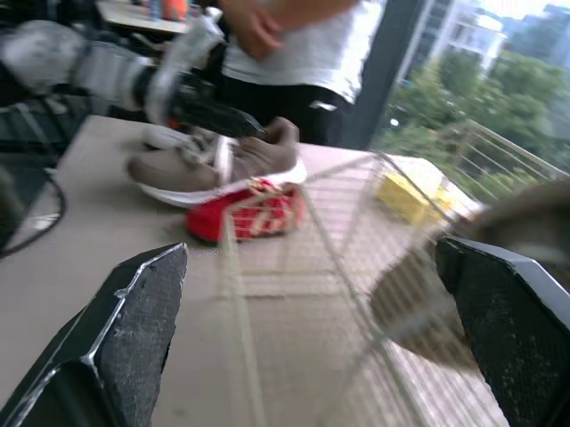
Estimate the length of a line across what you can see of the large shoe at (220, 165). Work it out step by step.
True size ≈ 22.2 cm
Endpoints: (136, 184), (297, 149)
Size in the image = √((297 - 136)² + (184 - 149)²) = 165 px
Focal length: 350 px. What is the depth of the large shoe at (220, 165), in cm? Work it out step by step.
Depth = focal length × true size / size in the image = 350 × 22.2 / 165 = 47.1 cm
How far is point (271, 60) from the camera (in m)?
0.830
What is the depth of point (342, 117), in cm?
84.1
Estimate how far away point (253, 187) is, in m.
0.421
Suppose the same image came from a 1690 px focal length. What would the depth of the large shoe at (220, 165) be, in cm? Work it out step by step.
Depth = focal length × true size / size in the image = 1690 × 22.2 / 165 = 227.4 cm
